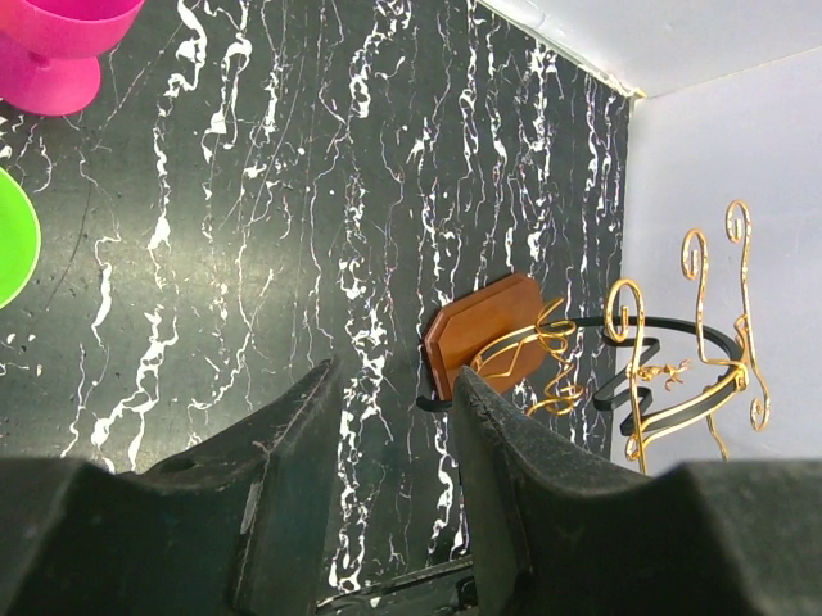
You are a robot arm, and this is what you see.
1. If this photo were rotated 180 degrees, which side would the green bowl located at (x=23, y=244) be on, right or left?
right
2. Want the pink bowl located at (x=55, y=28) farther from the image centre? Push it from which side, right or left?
right
